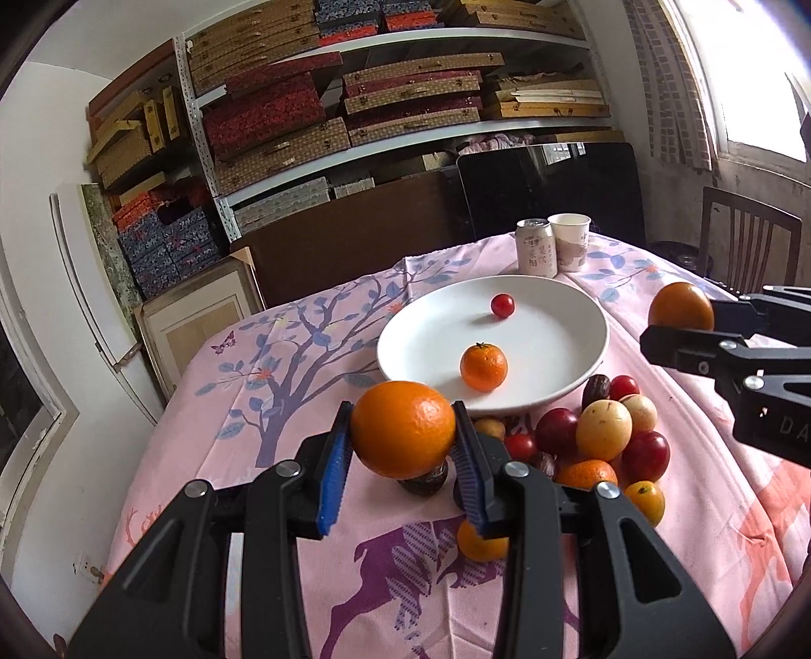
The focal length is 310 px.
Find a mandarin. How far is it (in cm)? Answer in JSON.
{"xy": [401, 424], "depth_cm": 9.5}
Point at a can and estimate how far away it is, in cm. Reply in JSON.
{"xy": [533, 234], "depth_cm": 41.5}
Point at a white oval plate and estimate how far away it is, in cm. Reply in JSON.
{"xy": [553, 341], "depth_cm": 31.9}
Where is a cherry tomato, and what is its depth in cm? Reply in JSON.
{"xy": [502, 305], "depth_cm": 37.0}
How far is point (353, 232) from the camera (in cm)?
112.9
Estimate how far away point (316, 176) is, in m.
1.117
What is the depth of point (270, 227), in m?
1.082
